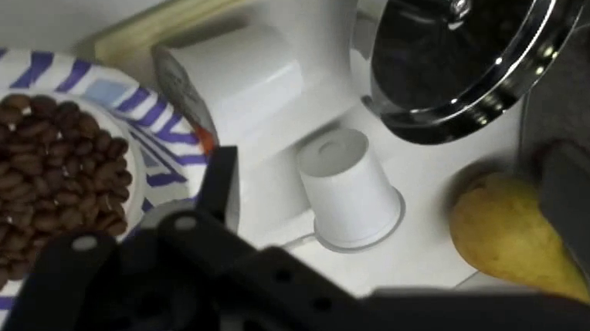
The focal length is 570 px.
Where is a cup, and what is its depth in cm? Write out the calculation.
Location: (356, 203)
Endpoints: (318, 136), (373, 245)
Size in pixels = sqrt((373 - 318)^2 + (245 - 136)^2) = 122 px
Real size ≈ 6.1 cm
Distance from the camera = focal length * real size / size in pixels = 570 * 6.1 / 122 = 28.5 cm
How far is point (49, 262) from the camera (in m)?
0.102
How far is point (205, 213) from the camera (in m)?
0.120
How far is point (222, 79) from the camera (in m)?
0.203
